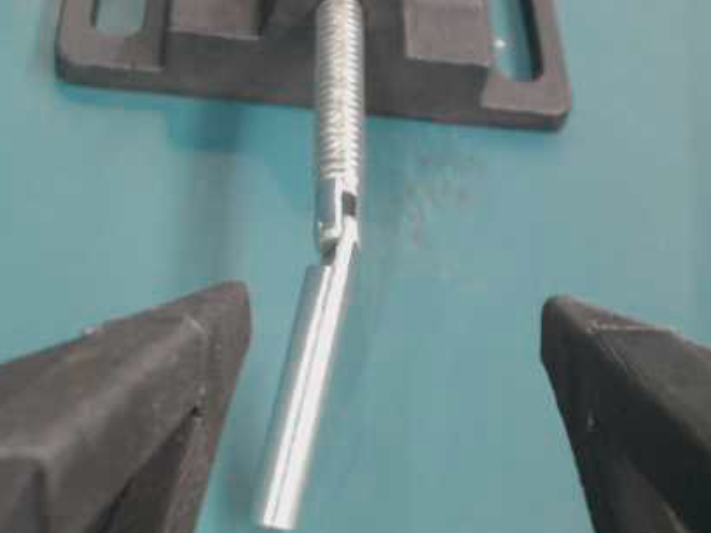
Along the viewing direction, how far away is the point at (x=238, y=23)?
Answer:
Estimated at 13.0 in.
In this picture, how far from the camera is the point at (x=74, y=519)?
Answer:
Roughly 3.7 in from the viewpoint.
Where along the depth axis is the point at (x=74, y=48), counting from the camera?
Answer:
Roughly 13.2 in from the viewpoint.
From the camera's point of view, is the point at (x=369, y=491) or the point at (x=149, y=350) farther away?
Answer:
The point at (x=369, y=491), I'd say.
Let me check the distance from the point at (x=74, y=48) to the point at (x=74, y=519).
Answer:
Somewhere around 10.4 in.
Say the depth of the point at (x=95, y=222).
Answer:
It's roughly 12.3 in from the lens.
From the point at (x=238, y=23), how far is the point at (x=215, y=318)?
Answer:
~8.0 in
